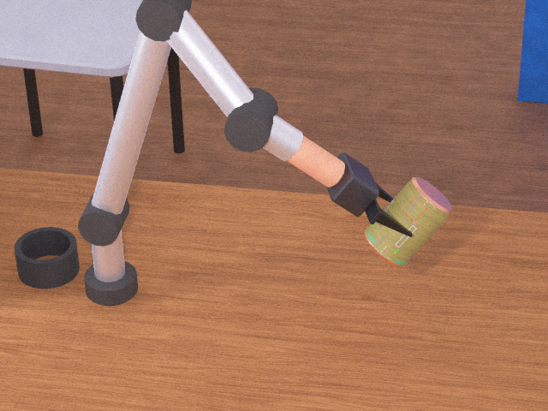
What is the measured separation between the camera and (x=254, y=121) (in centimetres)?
190.1

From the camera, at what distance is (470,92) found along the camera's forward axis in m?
3.909

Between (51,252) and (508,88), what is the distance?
1.922 meters

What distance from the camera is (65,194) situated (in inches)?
96.49

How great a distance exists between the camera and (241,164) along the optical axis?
364.6 cm

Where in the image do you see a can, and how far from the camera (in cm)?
(413, 215), 201.9 cm

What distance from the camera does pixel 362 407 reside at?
2011 millimetres

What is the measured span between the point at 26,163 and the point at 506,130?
121.3cm

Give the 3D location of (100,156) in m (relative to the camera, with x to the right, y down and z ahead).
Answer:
(-0.434, -0.123, 3.693)

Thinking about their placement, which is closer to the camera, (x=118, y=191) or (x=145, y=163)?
(x=118, y=191)

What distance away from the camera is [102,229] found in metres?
2.127

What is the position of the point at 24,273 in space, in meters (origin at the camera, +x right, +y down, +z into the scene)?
(-0.379, 0.103, 2.240)

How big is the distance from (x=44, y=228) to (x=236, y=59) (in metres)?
1.865

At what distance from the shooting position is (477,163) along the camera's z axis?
3630 millimetres

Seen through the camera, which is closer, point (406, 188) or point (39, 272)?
point (406, 188)

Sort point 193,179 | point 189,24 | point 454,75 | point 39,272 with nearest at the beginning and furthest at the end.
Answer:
point 189,24, point 39,272, point 193,179, point 454,75

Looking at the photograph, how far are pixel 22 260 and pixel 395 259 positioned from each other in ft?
1.890

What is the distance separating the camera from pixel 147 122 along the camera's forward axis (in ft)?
6.685
